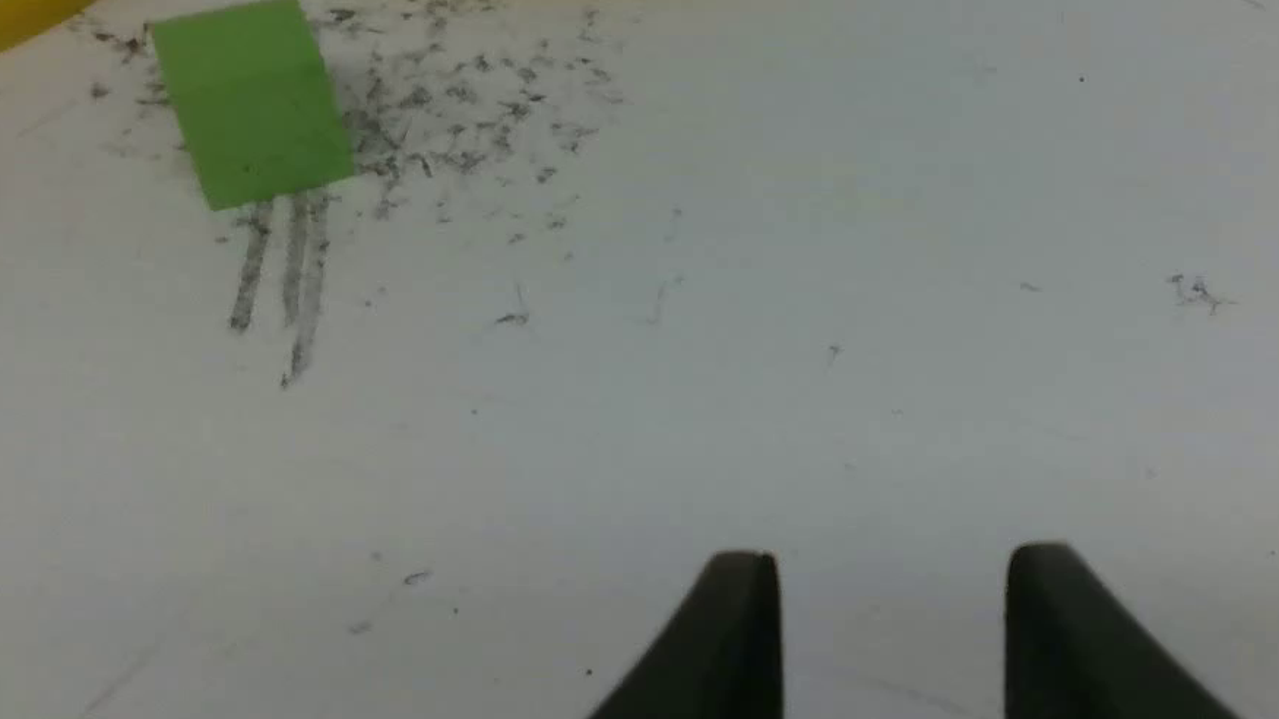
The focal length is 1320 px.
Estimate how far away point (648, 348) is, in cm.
29.8
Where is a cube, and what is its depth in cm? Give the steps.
Pixel: (241, 59)
Edge pixels: (223, 9), (285, 194)
Size in pixels = sqrt((285 - 223)^2 + (194 - 9)^2) = 195 px
Actual size: about 4.6 cm
Depth = focal length * actual size / size in pixels = 1320 * 4.6 / 195 = 31.1 cm
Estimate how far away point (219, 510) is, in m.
0.26
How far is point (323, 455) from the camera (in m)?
0.27
